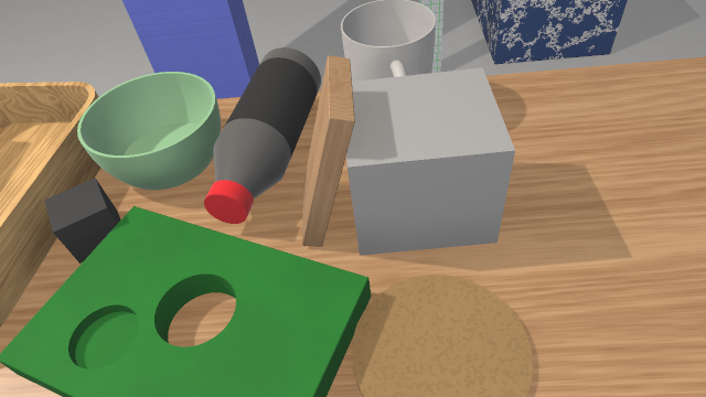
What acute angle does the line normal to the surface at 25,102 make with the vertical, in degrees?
~90 deg

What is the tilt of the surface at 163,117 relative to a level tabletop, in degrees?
~63 deg

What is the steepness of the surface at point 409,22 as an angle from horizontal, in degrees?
~88 deg

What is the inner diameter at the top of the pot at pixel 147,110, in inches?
~3.9 in

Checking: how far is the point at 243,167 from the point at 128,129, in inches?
~5.9 in

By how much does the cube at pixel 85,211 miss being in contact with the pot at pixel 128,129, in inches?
~0.4 in

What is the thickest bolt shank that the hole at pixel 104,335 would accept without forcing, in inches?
~1.6 in

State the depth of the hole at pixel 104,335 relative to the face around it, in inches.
~0.3 in

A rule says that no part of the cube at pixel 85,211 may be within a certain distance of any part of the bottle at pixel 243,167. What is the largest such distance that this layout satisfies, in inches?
~2.5 in

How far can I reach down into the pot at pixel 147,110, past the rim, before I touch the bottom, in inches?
~1.7 in

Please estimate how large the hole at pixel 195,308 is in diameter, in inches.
~1.9 in

